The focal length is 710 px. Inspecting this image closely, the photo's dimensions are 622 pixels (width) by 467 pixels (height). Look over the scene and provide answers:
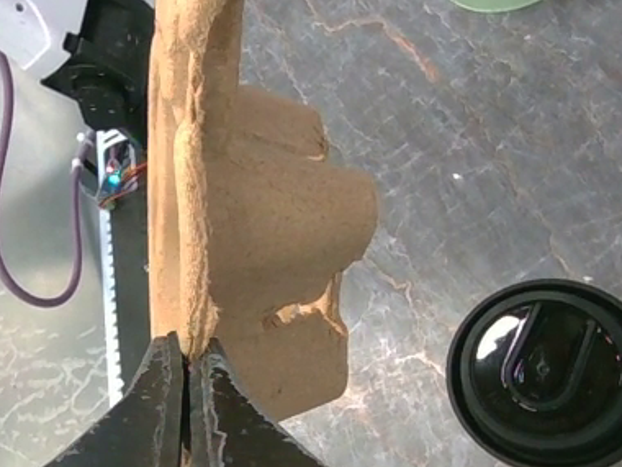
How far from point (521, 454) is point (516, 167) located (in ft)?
0.69

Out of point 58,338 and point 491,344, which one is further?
point 58,338

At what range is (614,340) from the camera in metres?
0.32

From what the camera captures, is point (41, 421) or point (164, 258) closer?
point (164, 258)

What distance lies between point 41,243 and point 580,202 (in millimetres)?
445

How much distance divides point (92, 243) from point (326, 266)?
0.48 m

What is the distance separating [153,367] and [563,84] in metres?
0.43

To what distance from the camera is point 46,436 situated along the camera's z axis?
0.55 meters

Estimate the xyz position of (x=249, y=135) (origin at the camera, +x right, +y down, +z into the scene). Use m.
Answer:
(-0.014, -0.021, 0.155)

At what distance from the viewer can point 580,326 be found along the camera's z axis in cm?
32.7

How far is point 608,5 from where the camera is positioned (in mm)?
497

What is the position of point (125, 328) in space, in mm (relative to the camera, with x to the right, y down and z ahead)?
(-150, 77, 553)

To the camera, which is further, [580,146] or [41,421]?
[41,421]

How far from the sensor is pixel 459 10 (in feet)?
1.78

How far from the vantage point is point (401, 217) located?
0.50 meters

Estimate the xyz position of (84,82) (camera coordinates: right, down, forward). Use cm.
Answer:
(-16.0, -10.6, 48.6)

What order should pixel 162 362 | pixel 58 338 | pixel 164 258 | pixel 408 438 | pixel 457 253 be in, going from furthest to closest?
pixel 58 338 > pixel 457 253 > pixel 408 438 > pixel 164 258 > pixel 162 362

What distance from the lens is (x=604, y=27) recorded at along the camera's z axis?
0.49 metres

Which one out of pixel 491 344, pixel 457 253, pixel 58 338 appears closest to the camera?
pixel 491 344

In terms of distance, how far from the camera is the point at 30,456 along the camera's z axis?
54.5 cm

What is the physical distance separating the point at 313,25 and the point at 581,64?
20.9 cm

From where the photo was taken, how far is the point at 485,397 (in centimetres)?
33.4

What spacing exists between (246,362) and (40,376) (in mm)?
478
